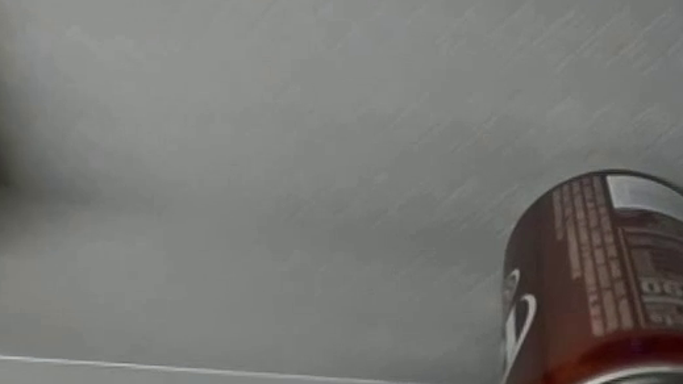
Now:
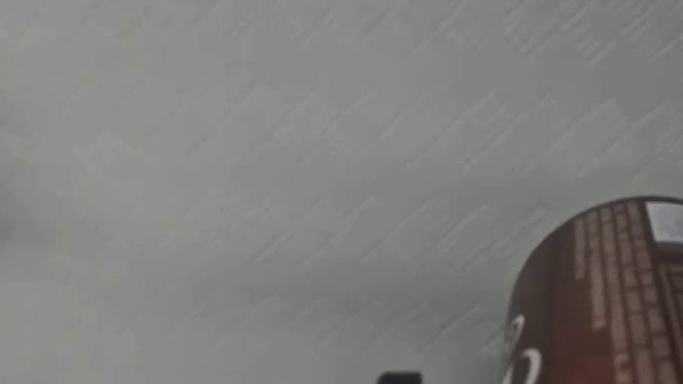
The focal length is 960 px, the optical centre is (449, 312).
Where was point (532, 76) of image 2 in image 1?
[509, 80]
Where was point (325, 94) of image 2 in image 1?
[346, 92]
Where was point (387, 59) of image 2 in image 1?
[395, 66]
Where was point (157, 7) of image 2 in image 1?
[213, 23]
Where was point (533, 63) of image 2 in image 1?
[510, 70]
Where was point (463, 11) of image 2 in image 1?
[455, 29]
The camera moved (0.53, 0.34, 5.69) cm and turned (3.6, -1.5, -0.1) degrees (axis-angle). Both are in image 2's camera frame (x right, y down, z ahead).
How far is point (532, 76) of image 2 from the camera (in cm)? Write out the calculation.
Same point in image 1: (509, 80)
Lens distortion: small
Without the rotation = (509, 80) rotated by (-3.6, 1.5, 0.1) degrees = (534, 143)
Shift in y = 143 - 76 = 67 px
Pixels from centre = 143 - 312 = -169 px
Depth = (focal length · move down - pixels from centre · move ahead) / shift = (960 · 0.34 - (-169) · 5.69) / 67 = (326.4 - (-961.61)) / 67 = 1288.01 / 67 = 19.2 cm
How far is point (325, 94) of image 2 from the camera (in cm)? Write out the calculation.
Same point in image 1: (346, 92)
Lens distortion: small
Without the rotation = (346, 92) rotated by (-3.6, 1.5, 0.1) degrees = (373, 155)
Shift in y = 155 - 94 = 61 px
Pixels from centre = 155 - 312 = -157 px
Depth = (focal length · move down - pixels from centre · move ahead) / shift = (960 · 0.34 - (-157) · 5.69) / 61 = (326.4 - (-893.33)) / 61 = 1219.73 / 61 = 20.0 cm
